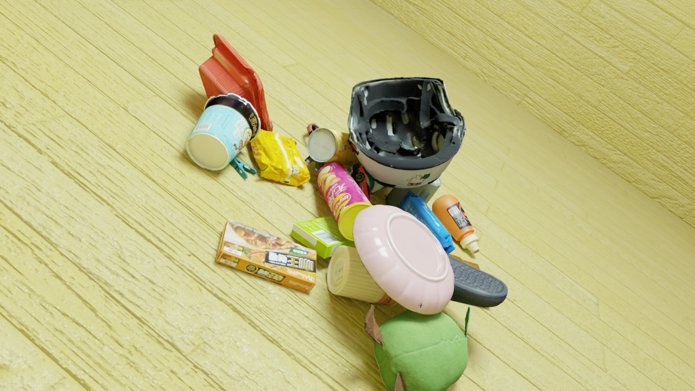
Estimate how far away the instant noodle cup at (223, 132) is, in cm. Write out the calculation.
Edge pixels: (242, 97), (204, 168)
True size ~ 14.5 cm
Apparent size = sqrt((242 - 204)**2 + (168 - 97)**2) = 81 px
Focal length ~ 500 px
Depth = focal length * true size / apparent size = 500 * 14.5 / 81 = 89.5 cm
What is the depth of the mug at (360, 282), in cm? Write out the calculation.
Edge pixels: (341, 245), (385, 305)
True size ~ 11.9 cm
Apparent size = sqrt((385 - 341)**2 + (305 - 245)**2) = 74 px
Depth = focal length * true size / apparent size = 500 * 11.9 / 74 = 80.4 cm
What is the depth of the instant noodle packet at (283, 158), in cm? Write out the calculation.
Edge pixels: (251, 141), (308, 180)
True size ~ 13.7 cm
Apparent size = sqrt((308 - 251)**2 + (180 - 141)**2) = 69 px
Depth = focal length * true size / apparent size = 500 * 13.7 / 69 = 99.3 cm
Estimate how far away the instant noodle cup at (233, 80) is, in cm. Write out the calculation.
Edge pixels: (206, 59), (271, 130)
True size ~ 19.0 cm
Apparent size = sqrt((271 - 206)**2 + (130 - 59)**2) = 96 px
Depth = focal length * true size / apparent size = 500 * 19.0 / 96 = 99.0 cm
